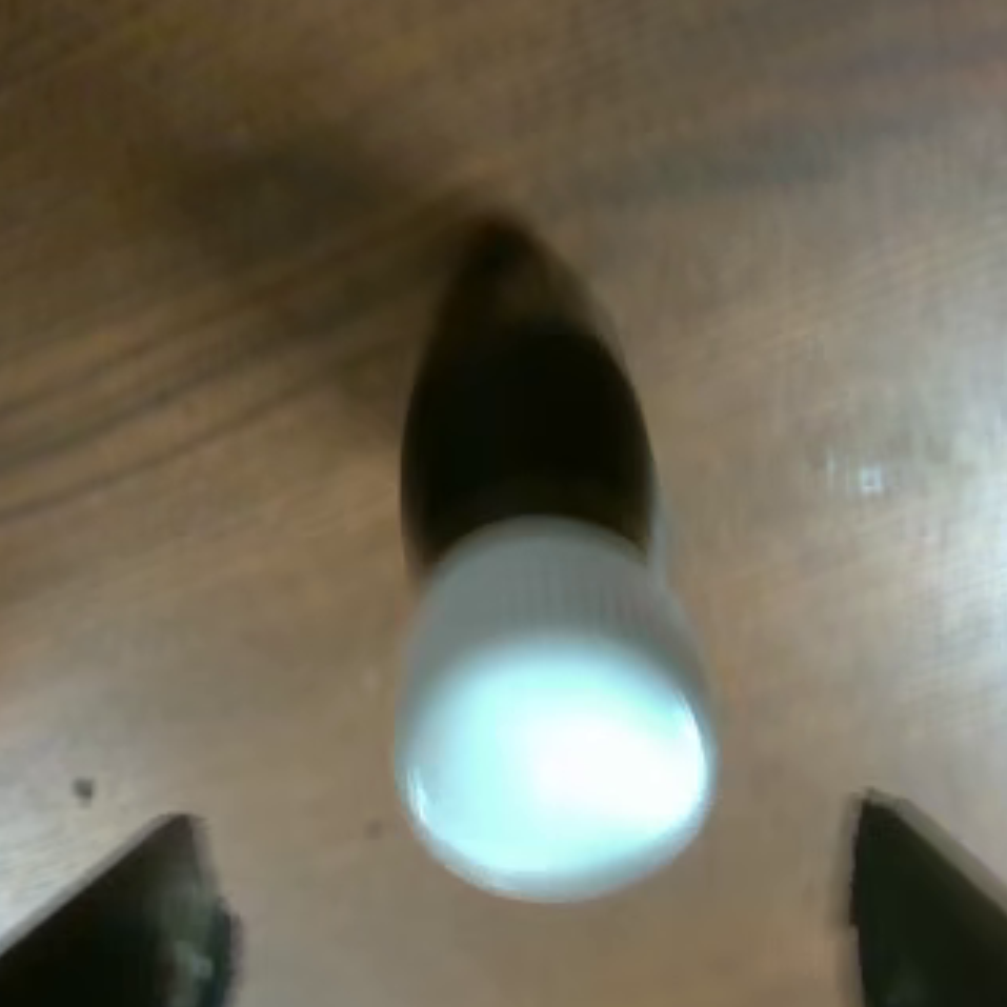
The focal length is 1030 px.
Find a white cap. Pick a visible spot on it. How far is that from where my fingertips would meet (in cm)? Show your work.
Where the fingertips would meet: pixel (484, 871), depth ≈ 9.5 cm
White cap: pixel (554, 724), depth ≈ 8.9 cm
Forward = object depth − fingertip depth = 8.9 − 9.5 = -0.6 cm
Right of the fingertips ≈ 0.6 cm
Down from the fingertips ≈ -1.5 cm
Straight-line distance = √(forward² + right² + down²) = √((-0.6)² + 0.6² + (-1.5)²) = 1.7 cm
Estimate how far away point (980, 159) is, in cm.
17.5
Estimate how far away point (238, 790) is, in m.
0.231
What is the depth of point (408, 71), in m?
0.171
